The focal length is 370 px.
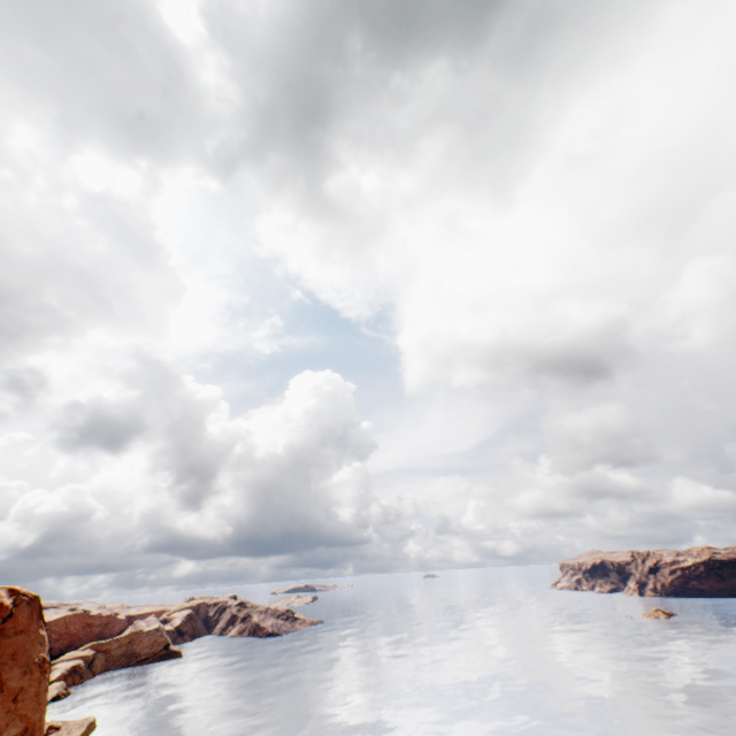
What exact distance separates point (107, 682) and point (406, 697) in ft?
213

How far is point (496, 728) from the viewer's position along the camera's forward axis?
45.3 metres

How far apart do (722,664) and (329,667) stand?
2759 inches

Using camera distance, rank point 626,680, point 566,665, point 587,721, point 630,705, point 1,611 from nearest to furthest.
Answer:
point 1,611
point 587,721
point 630,705
point 626,680
point 566,665

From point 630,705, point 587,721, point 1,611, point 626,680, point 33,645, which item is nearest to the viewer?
point 1,611

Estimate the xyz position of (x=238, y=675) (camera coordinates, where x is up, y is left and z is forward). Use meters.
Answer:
(-62.59, 26.32, 74.88)

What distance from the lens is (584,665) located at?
66.1 meters

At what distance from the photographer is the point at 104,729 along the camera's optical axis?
53.3 meters

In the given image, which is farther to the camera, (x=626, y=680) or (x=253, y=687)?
(x=253, y=687)

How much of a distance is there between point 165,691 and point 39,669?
43.3m

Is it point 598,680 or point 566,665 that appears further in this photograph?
point 566,665

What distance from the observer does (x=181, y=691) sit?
2657 inches

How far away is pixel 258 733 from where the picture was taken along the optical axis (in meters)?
48.7

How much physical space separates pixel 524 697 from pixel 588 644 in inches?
1454

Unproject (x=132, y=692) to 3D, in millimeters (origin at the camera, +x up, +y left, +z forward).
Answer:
(-60859, 44055, 68938)

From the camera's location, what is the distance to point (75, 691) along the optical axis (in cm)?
7212

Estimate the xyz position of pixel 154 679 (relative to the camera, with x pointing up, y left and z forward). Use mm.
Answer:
(-64931, 44527, 76812)

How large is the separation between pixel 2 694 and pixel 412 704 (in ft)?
161

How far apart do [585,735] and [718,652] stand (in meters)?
48.1

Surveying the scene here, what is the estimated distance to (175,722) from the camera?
53906 millimetres

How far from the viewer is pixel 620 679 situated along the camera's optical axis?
58.4 meters

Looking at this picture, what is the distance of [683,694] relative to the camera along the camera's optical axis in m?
51.3

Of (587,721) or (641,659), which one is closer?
(587,721)
